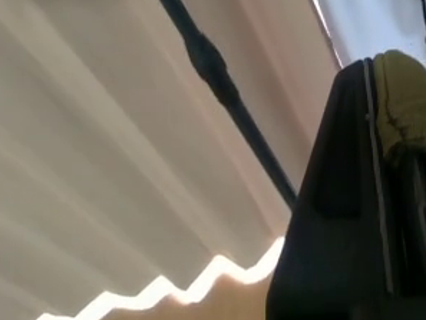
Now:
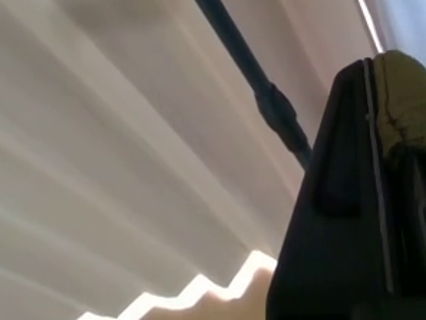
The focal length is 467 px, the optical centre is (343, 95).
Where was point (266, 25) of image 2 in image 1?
[214, 6]
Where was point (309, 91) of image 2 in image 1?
[260, 78]
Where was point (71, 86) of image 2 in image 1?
[23, 65]
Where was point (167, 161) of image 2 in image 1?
[121, 151]
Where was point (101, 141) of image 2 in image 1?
[53, 126]
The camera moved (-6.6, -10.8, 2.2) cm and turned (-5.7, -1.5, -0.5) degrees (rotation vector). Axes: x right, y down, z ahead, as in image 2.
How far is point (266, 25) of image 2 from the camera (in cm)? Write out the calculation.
Match in image 1: (214, 6)
Lens distortion: small
Corrected for the turn = (214, 6) rotated by (5.7, 1.5, 0.5) degrees = (225, -44)
Disparity in y = -44 - 25 = -69 px
Pixels from centre = -44 - 95 = -139 px
Depth = (focal length × move down - pixels from centre × move ahead) / disparity = (467 × (-10.8) - (-139) × 2.2) / (-69) = (-5043.6 - (-305.8)) / (-69) = -4737.8 / (-69) = 68.7 cm
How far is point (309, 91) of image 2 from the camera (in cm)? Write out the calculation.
Match in image 1: (260, 78)
Lens distortion: small
Corrected for the turn = (260, 78) rotated by (5.7, 1.5, 0.5) degrees = (272, 31)
Disparity in y = 31 - 91 = -60 px
Pixels from centre = 31 - 95 = -64 px
Depth = (focal length × move down - pixels from centre × move ahead) / disparity = (467 × (-10.8) - (-64) × 2.2) / (-60) = (-5043.6 - (-140.8)) / (-60) = -4902.8 / (-60) = 81.7 cm
